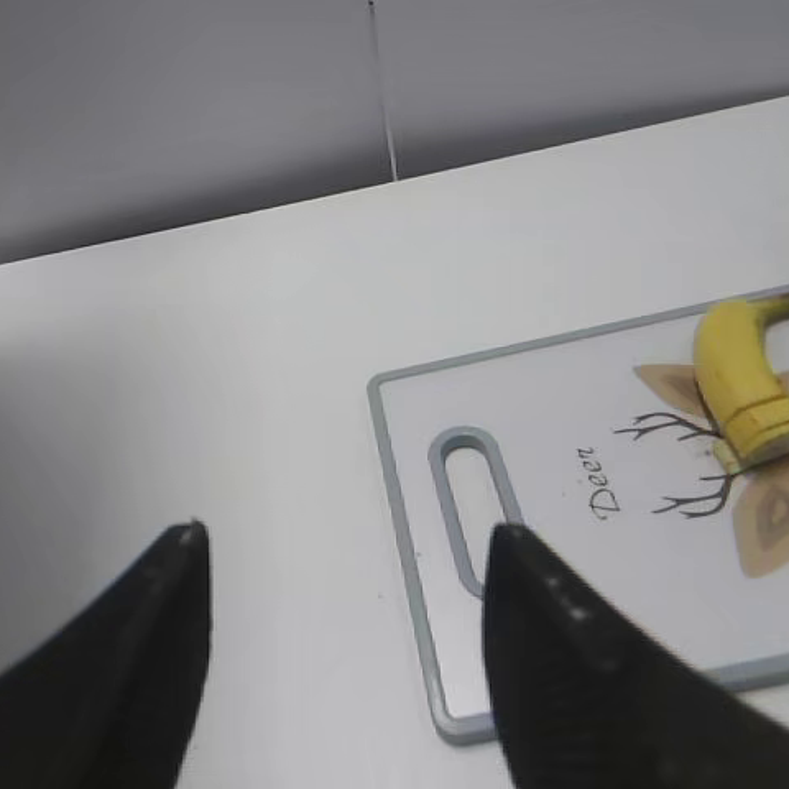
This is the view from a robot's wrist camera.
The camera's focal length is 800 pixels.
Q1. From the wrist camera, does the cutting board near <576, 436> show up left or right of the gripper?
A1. right

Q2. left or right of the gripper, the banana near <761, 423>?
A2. right

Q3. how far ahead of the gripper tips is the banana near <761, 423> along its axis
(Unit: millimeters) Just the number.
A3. 272

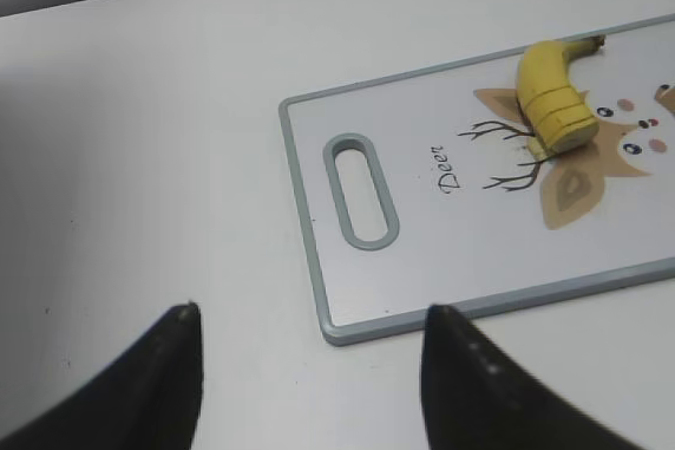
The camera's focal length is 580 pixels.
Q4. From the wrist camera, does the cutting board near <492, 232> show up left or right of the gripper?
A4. right

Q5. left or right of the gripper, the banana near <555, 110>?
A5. right

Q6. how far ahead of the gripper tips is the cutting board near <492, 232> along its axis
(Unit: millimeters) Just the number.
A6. 255

